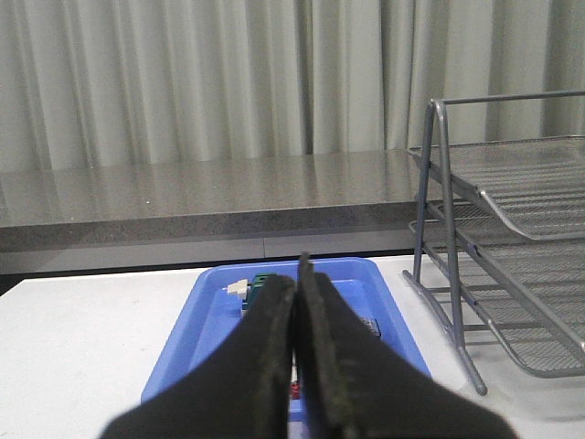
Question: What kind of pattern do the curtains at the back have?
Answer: Vertical folds or pleats

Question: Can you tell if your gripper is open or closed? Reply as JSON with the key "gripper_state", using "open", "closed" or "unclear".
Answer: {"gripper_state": "unclear"}

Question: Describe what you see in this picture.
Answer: A blue tray holding a few small items sits on a white surface behind a dark, blurry shape in the foreground, with a grey metal wire rack on the right and a stone-like ledge and pale curtains behind.

Question: Camera-to-tray at (197, 339) range? Roughly is fine.
Answer: 54 centimetres

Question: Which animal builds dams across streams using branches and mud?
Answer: The beaver

